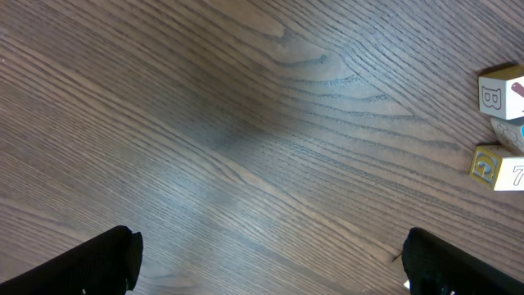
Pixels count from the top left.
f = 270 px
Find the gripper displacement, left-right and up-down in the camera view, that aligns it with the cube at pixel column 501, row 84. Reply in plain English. For a straight-on approach to the cube at pixel column 501, row 84, shift the end effector 0.175 meters to the right and 0.029 meters up.
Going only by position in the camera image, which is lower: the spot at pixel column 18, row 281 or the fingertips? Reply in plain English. The spot at pixel column 18, row 281 is lower in the camera image.
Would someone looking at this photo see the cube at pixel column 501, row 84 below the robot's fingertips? No.
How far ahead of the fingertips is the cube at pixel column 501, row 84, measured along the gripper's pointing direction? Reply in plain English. The remaining forward travel before the fingers are even with the cube at pixel column 501, row 84 is 0.123 meters.
